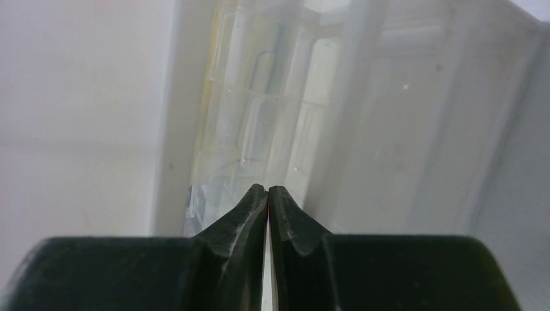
Q1. Camera distance of the surface at column 396, row 134, in cm?
A1. 25.5

Q2. Tell me the distance between the camera and the surface at column 353, row 131. Measure in cm.
A2. 29.9

Q3. How far back from the lens is the surface at column 21, row 280, in cm?
A3. 3.0

Q4. what depth is the surface at column 342, row 223 at
Measure in cm.
A4. 30.8

Q5. Which one is more in the foreground, the surface at column 438, row 289 or the surface at column 506, row 254?
A5. surface at column 438, row 289

Q6. Give me the depth of the surface at column 483, row 158. Measure in cm.
A6. 19.1

